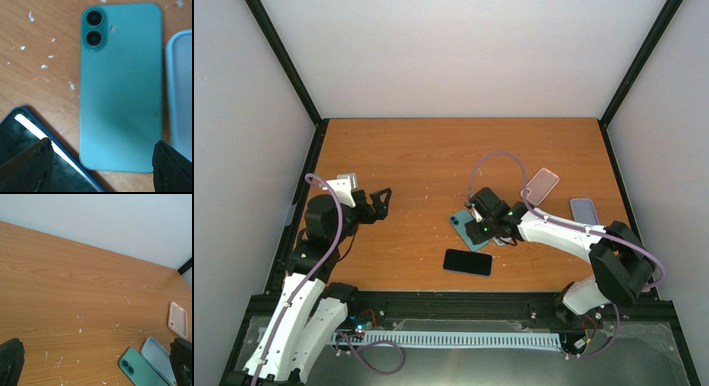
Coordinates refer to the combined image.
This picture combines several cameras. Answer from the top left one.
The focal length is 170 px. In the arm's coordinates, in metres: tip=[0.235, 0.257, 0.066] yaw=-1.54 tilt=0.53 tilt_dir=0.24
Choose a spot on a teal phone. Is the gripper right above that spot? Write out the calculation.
Teal phone: pixel (121, 85)
Going straight down, the gripper lands at: (112, 126)
Gap right in the image ≈ 0.009 m
Gap up in the image ≈ 0.037 m
Image right, in the arm's axes = (cos(yaw), sin(yaw)) = (cos(-1.54), sin(-1.54)) = (0.031, -1.000)
Image up, in the arm's axes = (-sin(yaw), cos(yaw)) = (1.000, 0.031)
Move = gap right * image right + gap up * image up = 0.009 * (0.031, -1.000) + 0.037 * (1.000, 0.031) = (0.037, -0.008) m
Target = tip + move = (0.235, 0.257) + (0.037, -0.008) = (0.272, 0.249) m
Length of the move = sqrt(0.037^2 + (-0.008)^2) = 0.038 m
Lined up (within 0.02 m)? 0.038 >= 0.02, so no
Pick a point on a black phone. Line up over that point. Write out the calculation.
Black phone: pixel (5, 140)
Going straight down, the gripper lands at: (112, 126)
Gap right in the image ≈ -0.102 m
Gap up in the image ≈ -0.014 m
Image right, in the arm's axes = (cos(yaw), sin(yaw)) = (cos(-1.54), sin(-1.54)) = (0.031, -1.000)
Image up, in the arm's axes = (-sin(yaw), cos(yaw)) = (1.000, 0.031)
Move = gap right * image right + gap up * image up = -0.102 * (0.031, -1.000) + (-0.014) * (1.000, 0.031) = (-0.017, 0.102) m
Target = tip + move = (0.235, 0.257) + (-0.017, 0.102) = (0.218, 0.359) m
Length of the move = sqrt((-0.017)^2 + 0.102^2) = 0.103 m
Already lined up (within 0.02 m)? 0.103 >= 0.02, so no
